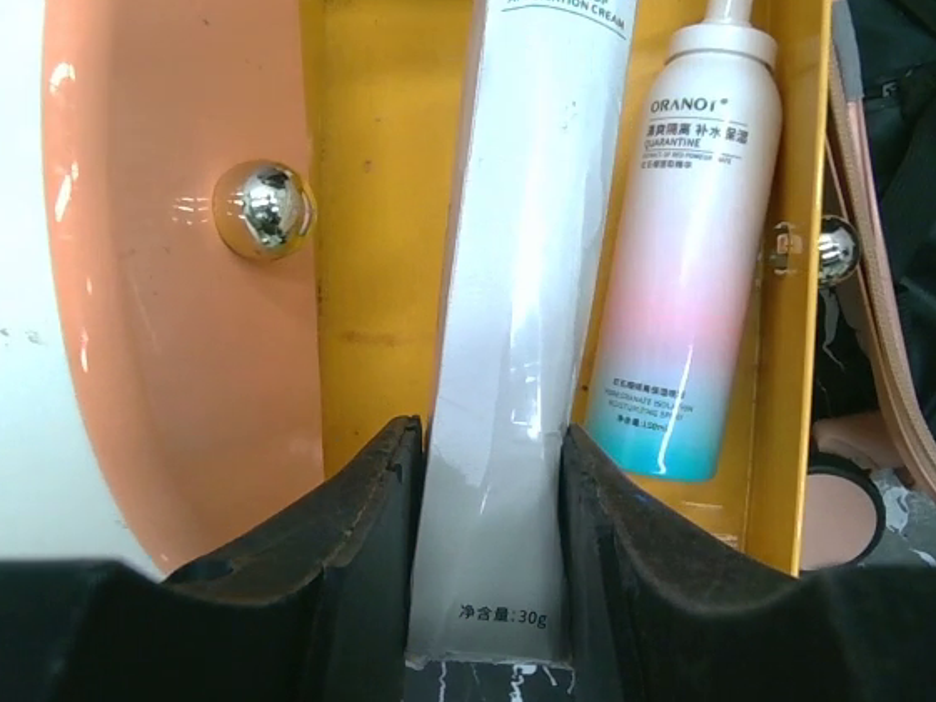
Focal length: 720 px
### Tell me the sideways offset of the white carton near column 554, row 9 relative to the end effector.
1.3 centimeters to the right.

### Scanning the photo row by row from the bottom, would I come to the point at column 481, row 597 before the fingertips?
Yes.

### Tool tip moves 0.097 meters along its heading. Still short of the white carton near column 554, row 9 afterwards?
No.

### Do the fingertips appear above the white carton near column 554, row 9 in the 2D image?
No.

